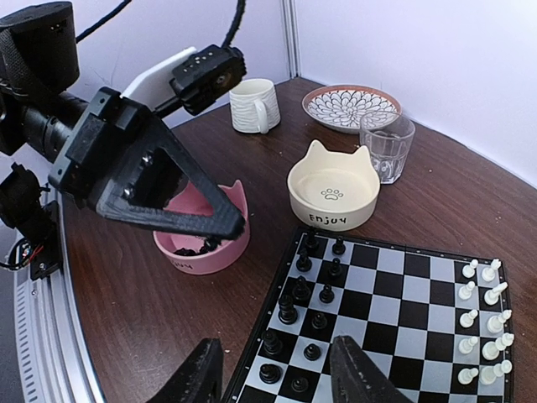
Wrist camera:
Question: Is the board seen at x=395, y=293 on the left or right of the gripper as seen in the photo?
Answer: right

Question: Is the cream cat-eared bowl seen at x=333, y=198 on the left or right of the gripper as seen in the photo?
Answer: right

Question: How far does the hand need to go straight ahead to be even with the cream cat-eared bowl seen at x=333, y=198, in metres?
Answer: 0.301m

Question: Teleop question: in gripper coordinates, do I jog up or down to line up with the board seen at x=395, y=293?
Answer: down

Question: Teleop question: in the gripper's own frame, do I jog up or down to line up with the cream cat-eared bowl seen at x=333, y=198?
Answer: down

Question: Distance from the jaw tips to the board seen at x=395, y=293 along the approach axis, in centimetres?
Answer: 14.9cm

